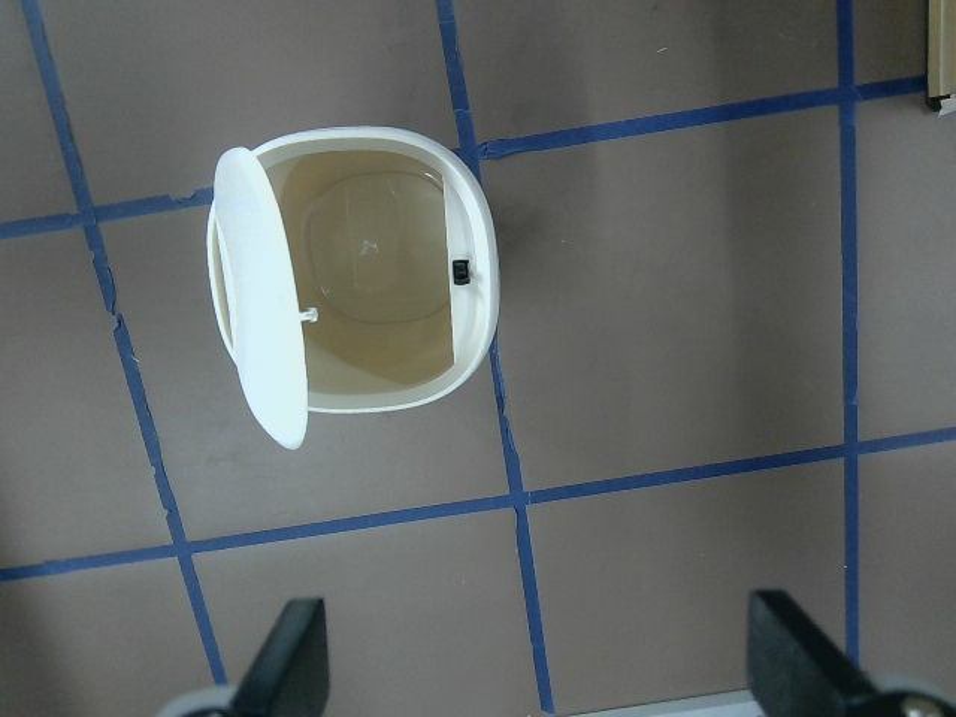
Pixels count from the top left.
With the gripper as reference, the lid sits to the left.
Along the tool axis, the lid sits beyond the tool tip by 12.0 centimeters.
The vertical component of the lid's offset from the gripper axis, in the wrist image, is 9.2 centimeters up.
